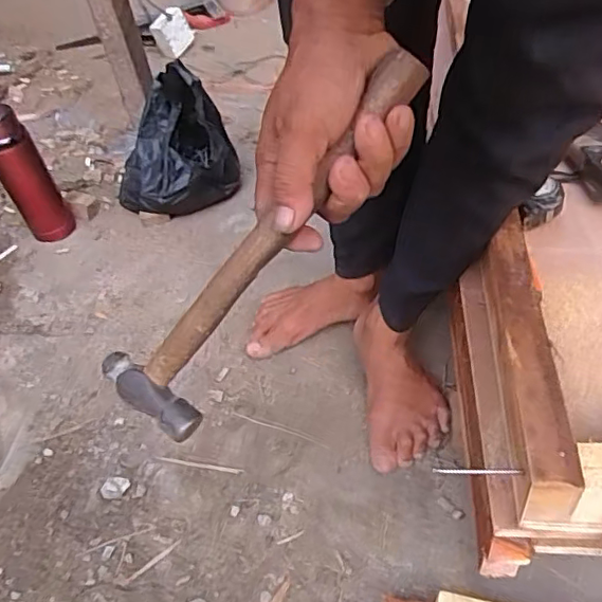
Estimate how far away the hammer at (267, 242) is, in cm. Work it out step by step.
Edge pixels: (428, 77), (127, 405)
True span across the line of sight ≈ 29.0 cm
Span in the image = √((428 − 127)² + (405 − 77)²) = 445 px
Focal length ≈ 590 px
Distance = focal length × true span / span in the image = 590 × 29.0 / 445 = 38.4 cm
